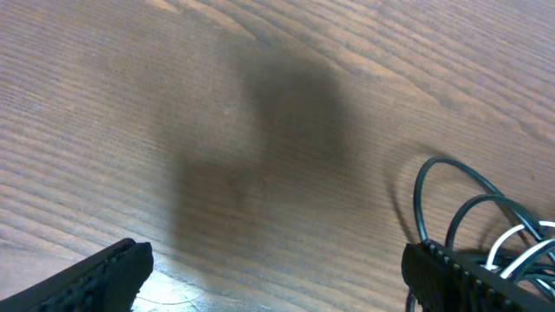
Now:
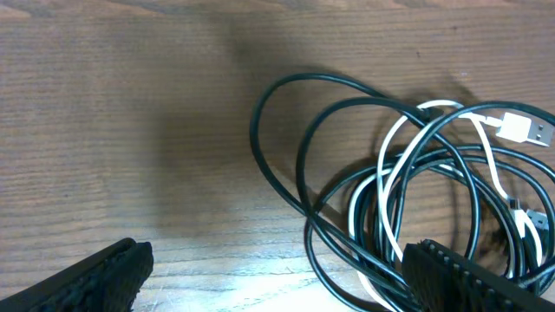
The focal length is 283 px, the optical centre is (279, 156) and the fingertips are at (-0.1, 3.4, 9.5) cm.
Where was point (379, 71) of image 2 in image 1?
[499, 179]
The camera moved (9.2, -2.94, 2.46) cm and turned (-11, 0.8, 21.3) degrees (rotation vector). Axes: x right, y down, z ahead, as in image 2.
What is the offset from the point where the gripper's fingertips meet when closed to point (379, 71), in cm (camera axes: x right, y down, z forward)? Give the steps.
In image 1: (499, 179)
Lens distortion: small
With the camera's turn undone = (499, 179) rotated by (11, -0.8, -21.3) degrees = (482, 43)
Disparity in x = 482 - 379 = 103 px
Pixels from centre = 482 - 279 = 203 px
Depth = (focal length * move right - pixels from centre * move ahead) / disparity = (283 * 9.2 - 203 * 2.46) / 103 = (2603.6 - 499.38) / 103 = 2104.22 / 103 = 20.4 cm
Right of the camera = (x - centre x) * depth / focal length = (379 - 279) * 20.4 / 283 = 7.2 cm
Down from the camera = (y - centre y) * depth / focal length = (71 - 156) * 20.4 / 283 = -6.1 cm
From the fingertips = (right, down, depth) - fingertips = (7.2, -6.1, 20.4) - (-0.1, 3.4, 9.5) = (7.3, -9.5, 10.9) cm
Between the fingers? no
